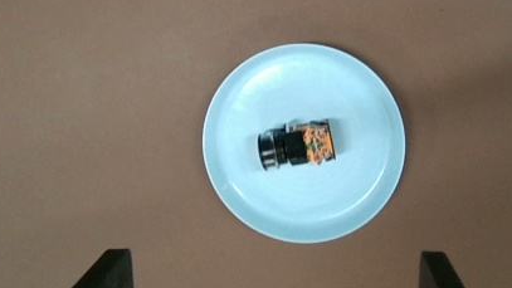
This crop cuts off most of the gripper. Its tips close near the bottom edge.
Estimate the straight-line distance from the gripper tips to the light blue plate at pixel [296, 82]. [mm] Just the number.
293
